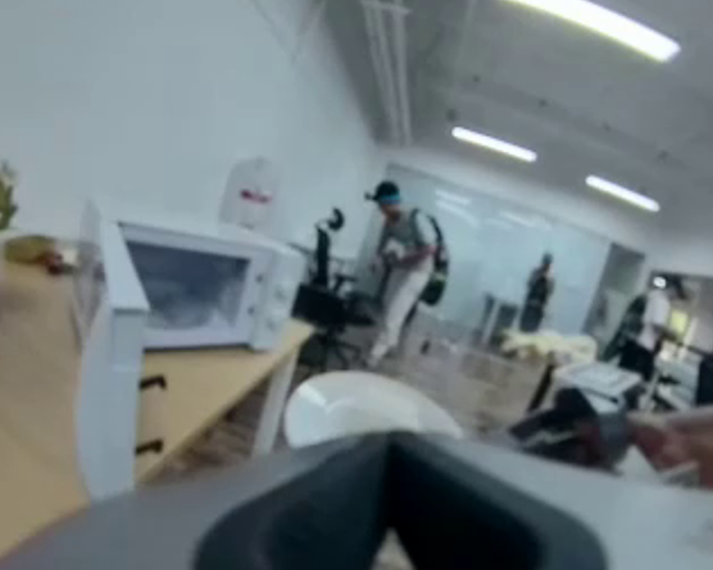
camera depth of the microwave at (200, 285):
0.9 metres.
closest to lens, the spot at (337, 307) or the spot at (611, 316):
The spot at (337, 307).
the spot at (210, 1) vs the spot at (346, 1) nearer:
The spot at (210, 1).
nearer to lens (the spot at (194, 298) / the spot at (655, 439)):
The spot at (655, 439).
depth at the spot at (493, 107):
4.2 metres.
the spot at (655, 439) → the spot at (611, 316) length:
6.4 metres.
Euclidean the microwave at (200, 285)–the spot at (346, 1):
2.9 metres.
